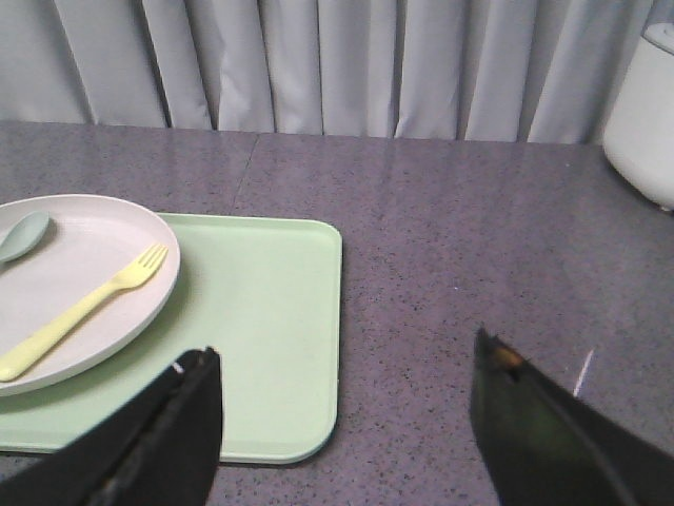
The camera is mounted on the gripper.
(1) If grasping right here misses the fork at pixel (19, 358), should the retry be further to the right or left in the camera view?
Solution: left
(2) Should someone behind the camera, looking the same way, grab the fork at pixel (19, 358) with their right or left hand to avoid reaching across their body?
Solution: left
